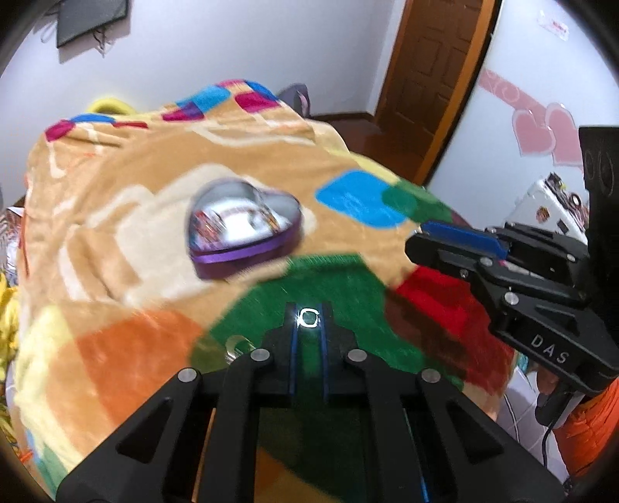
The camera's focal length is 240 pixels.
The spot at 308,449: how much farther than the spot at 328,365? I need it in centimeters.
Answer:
about 2.2 centimetres
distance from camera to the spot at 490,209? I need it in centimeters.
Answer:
about 86.6 centimetres
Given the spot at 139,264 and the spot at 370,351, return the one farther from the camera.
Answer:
the spot at 139,264
